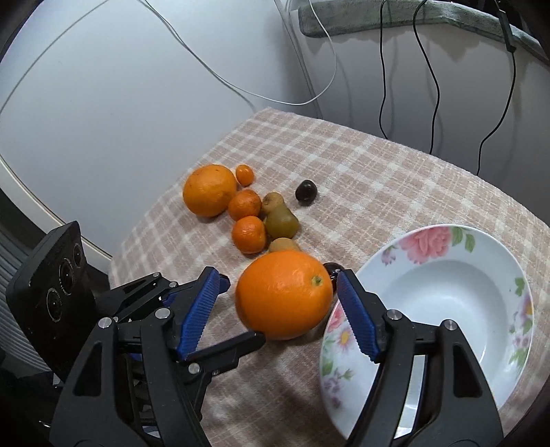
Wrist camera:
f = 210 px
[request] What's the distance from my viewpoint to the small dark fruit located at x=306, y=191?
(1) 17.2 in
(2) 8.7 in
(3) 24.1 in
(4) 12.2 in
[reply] 2
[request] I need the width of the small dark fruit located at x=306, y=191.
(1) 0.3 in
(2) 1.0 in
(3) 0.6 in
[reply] 2
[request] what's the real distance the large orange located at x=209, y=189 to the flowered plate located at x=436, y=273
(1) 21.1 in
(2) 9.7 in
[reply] 2
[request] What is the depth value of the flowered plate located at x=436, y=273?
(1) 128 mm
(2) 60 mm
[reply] 1
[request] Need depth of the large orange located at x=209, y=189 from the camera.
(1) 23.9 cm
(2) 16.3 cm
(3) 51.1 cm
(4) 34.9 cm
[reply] 1
